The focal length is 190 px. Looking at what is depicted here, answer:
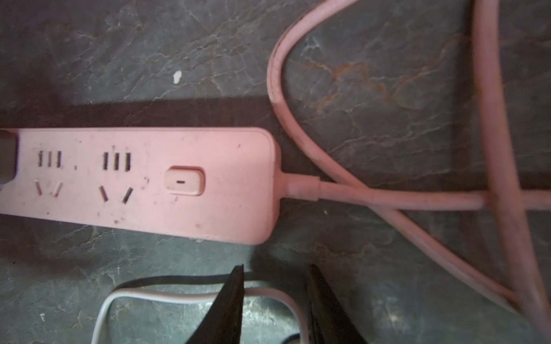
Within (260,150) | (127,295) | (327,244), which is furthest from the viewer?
(127,295)

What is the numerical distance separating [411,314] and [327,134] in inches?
3.41

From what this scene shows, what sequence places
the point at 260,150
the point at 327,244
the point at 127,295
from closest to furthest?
the point at 260,150 < the point at 327,244 < the point at 127,295

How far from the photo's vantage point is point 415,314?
0.088 m

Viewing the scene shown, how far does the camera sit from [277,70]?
9.7 centimetres

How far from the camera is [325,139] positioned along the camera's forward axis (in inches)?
3.85

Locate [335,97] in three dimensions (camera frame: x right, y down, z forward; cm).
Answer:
(3.2, -3.3, 9.7)

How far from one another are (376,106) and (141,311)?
173 mm

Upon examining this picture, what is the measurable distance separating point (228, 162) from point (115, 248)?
0.350 feet

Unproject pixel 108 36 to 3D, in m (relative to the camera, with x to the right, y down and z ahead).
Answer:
(-0.109, -0.082, 0.128)

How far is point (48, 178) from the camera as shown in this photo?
98 mm

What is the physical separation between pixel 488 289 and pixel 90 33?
253 millimetres

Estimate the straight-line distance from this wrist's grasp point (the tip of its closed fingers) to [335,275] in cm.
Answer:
3.1

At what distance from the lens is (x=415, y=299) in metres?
0.088

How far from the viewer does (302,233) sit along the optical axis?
0.099 m

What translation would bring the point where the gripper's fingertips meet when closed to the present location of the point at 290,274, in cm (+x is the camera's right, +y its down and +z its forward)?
(0.9, 0.1, 0.5)

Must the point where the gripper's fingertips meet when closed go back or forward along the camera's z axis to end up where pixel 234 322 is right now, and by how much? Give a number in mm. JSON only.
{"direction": "back", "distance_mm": 17}

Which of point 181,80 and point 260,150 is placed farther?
point 181,80

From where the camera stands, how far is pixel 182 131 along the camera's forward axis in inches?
3.29

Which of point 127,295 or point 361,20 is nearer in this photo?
point 361,20

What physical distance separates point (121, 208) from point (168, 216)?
0.081ft

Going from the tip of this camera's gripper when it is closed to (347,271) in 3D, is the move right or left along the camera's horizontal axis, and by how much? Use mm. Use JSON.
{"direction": "right", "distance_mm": 36}

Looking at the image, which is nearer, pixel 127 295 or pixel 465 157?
pixel 465 157

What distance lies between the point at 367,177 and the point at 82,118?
0.599 feet

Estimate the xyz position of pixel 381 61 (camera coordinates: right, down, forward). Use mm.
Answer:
(53, -48, 93)

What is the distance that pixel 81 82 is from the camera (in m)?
0.132

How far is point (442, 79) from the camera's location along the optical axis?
0.287 ft
